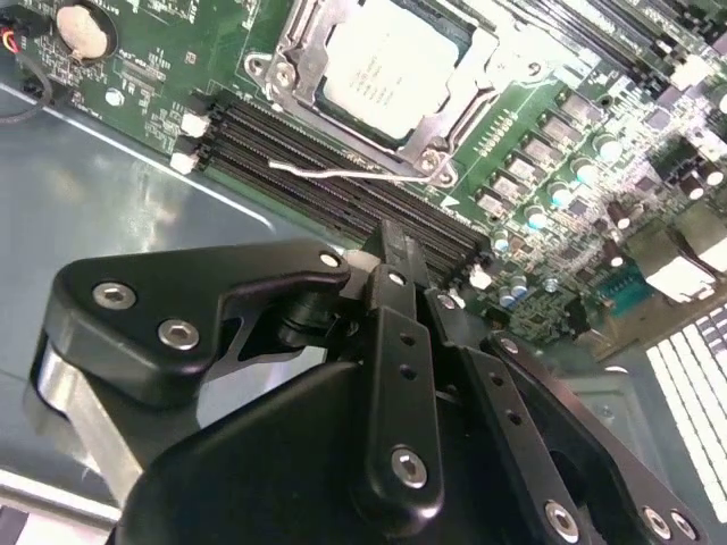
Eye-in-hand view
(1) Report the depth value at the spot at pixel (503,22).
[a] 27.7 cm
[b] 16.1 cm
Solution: b
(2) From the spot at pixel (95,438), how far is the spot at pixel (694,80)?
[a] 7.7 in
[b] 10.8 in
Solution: a
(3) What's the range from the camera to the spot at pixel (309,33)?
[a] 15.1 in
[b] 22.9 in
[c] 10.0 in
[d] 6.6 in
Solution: d
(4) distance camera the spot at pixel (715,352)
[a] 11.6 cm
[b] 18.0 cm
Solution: b
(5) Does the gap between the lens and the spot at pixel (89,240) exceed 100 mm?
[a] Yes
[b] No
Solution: a
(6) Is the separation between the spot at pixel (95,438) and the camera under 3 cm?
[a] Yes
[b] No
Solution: b
